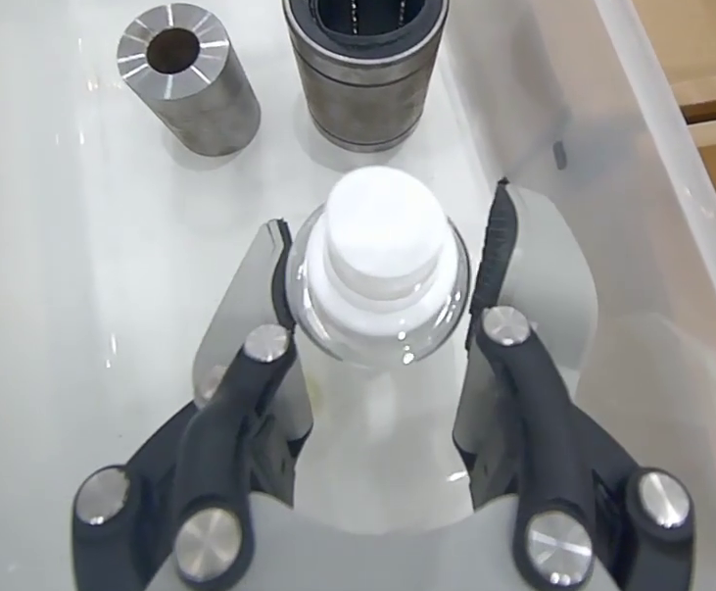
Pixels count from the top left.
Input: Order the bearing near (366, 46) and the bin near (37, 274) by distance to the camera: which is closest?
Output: The bearing is closer to the camera.
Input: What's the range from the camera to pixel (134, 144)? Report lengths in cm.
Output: I'd say 20.5 cm.
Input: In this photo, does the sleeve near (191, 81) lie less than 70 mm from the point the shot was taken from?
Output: No
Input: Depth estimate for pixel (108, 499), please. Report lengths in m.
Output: About 0.075 m.
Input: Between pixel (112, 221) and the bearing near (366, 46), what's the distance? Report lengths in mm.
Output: Around 134 mm.
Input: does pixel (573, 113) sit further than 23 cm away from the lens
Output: No
